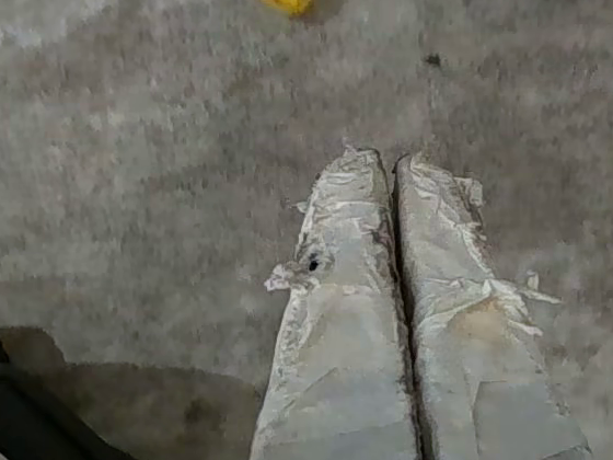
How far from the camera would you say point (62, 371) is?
I'd say 599 millimeters.

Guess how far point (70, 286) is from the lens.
Around 598 millimeters.

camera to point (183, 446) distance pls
About 591 millimeters from the camera.

